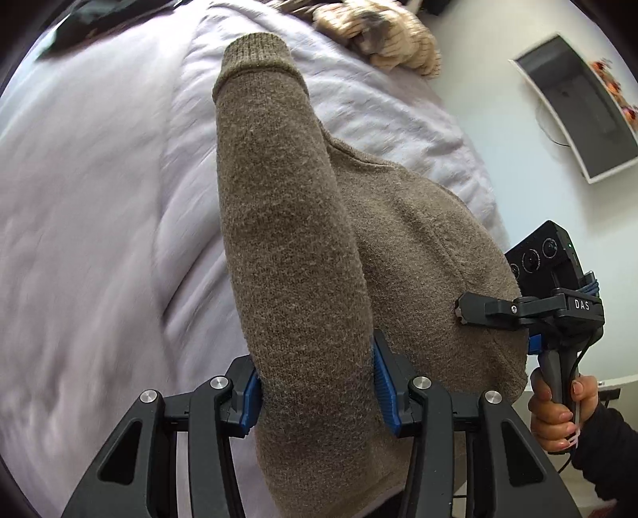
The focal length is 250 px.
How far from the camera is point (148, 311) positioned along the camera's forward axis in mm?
159

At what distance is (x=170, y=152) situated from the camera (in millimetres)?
210

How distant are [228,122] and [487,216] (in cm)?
49.8

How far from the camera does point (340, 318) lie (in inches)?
3.46

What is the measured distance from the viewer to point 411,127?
374mm

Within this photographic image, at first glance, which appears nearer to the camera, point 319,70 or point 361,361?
point 361,361

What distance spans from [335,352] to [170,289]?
0.152m

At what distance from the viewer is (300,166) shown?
8.8cm

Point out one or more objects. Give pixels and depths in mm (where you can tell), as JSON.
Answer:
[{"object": "brown knitted sweater", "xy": [419, 255], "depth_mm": 146}, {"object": "pale lilac bedspread", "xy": [100, 199]}, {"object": "wall screen", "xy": [574, 108]}, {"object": "striped beige garment", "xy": [383, 40]}]

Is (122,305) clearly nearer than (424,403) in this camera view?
No

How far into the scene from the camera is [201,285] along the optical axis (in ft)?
0.607

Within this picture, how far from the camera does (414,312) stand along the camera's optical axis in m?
0.135

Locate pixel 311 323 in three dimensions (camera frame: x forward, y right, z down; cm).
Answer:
(8.5, -0.3, 1.9)

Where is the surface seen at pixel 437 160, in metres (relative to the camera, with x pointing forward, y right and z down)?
(0.394, 0.222, -0.207)

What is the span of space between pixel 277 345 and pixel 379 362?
0.040m

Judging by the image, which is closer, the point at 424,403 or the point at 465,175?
the point at 424,403

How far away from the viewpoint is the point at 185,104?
22.6 centimetres

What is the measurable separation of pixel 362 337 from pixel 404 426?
0.039 metres
